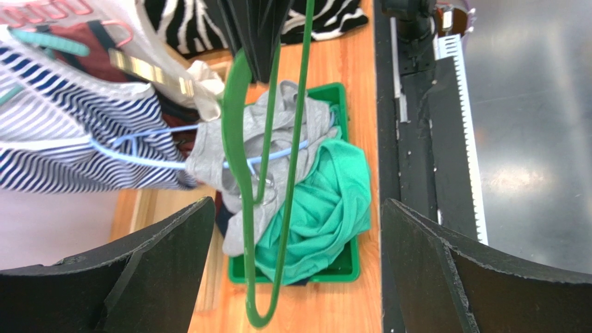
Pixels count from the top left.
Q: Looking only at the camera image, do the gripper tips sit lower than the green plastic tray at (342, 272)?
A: No.
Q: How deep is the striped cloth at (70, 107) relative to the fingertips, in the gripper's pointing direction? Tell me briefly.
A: The striped cloth at (70, 107): 8.6 inches.
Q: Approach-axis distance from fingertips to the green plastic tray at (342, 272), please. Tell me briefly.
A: Something like 4.1 inches.
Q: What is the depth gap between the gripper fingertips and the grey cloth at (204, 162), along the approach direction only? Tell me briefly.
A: Something like 8.2 inches.
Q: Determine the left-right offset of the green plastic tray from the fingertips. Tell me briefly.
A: 2.7 inches to the right, more or less.
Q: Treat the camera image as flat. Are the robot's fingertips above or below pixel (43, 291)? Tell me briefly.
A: In the camera image, the robot's fingertips are above pixel (43, 291).
